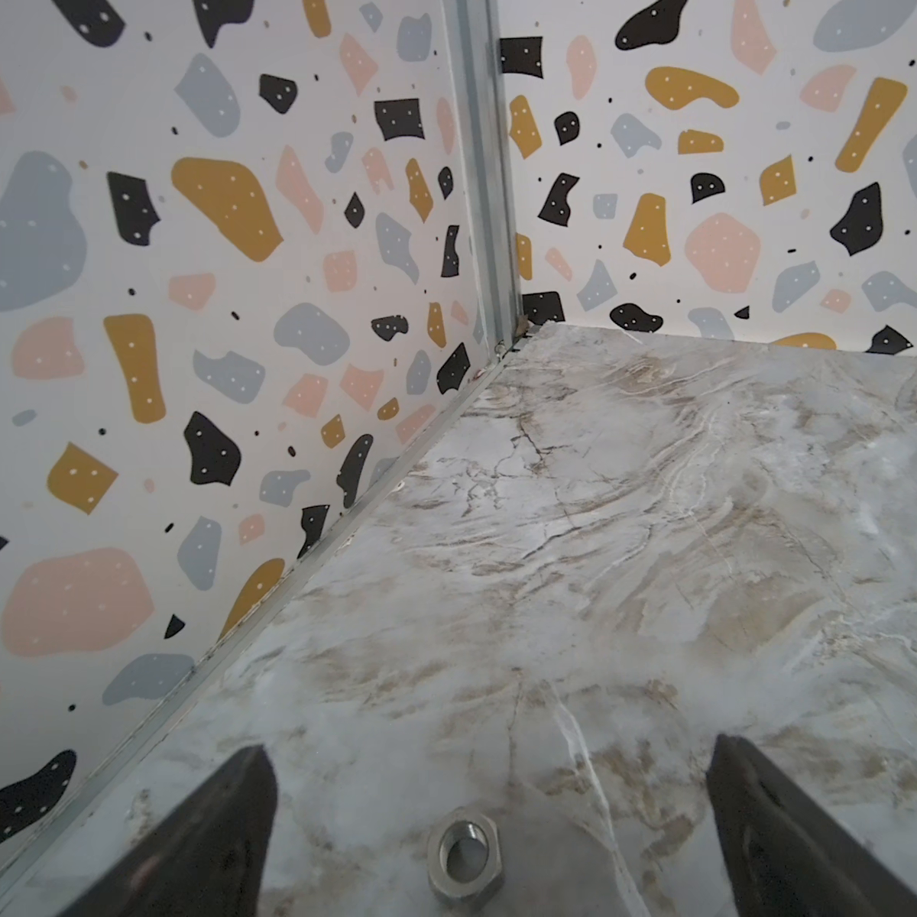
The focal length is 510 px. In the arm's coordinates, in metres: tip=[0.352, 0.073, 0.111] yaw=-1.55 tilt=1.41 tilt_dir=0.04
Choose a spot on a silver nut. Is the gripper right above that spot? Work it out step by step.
Silver nut: at (464, 886)
Spot straight below the gripper: below the image
Error right in the image ≈ -0.018 m
Error up in the image ≈ 0.015 m
Image right, in the arm's axes = (cos(yaw), sin(yaw)) = (cos(-1.55), sin(-1.55)) = (0.021, -1.000)
Image up, in the arm's axes = (-sin(yaw), cos(yaw)) = (1.000, 0.021)
Move = error right × image right + error up × image up = -0.018 × (0.021, -1.000) + 0.015 × (1.000, 0.021) = (0.015, 0.018) m
Target = tip + move = (0.352, 0.073) + (0.015, 0.018) = (0.367, 0.091) m
Distance to move = √(0.015² + 0.018²) = 0.023 m
Lined up (within 0.02 m)? 0.023 ≥ 0.02, so no
